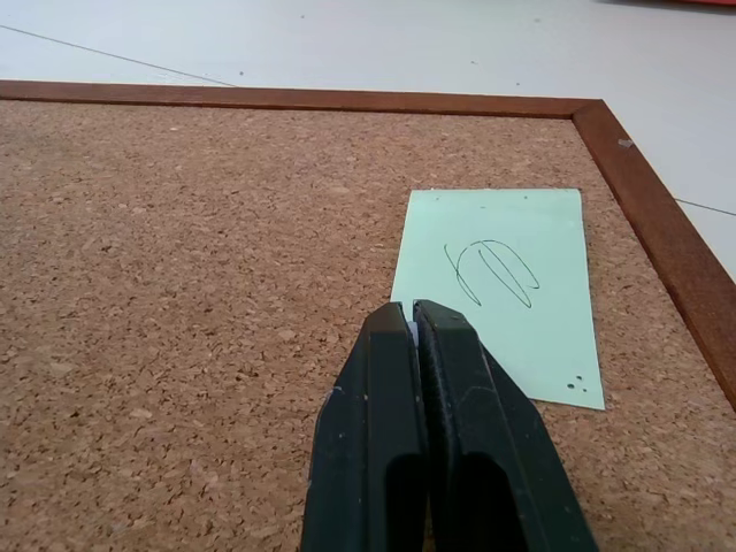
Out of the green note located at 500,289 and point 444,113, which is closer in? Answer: It looks like the green note located at 500,289 is nearer.
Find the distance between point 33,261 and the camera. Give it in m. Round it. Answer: Estimated at 0.13 meters.
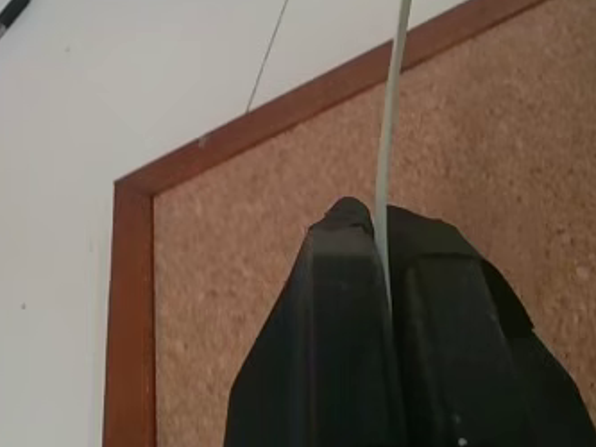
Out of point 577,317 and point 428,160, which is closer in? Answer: It looks like point 577,317 is nearer.
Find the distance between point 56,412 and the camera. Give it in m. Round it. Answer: Estimated at 0.25 meters.
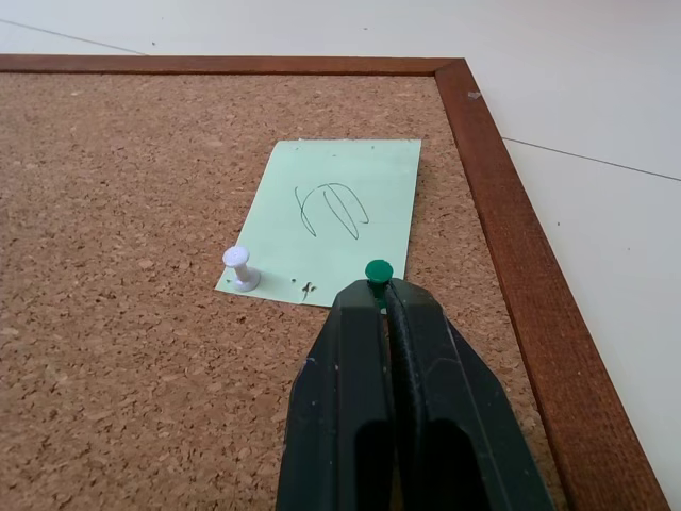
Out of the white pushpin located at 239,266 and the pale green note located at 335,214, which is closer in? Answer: It looks like the white pushpin is nearer.
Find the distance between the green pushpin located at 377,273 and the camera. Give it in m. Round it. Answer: Estimated at 0.10 meters.
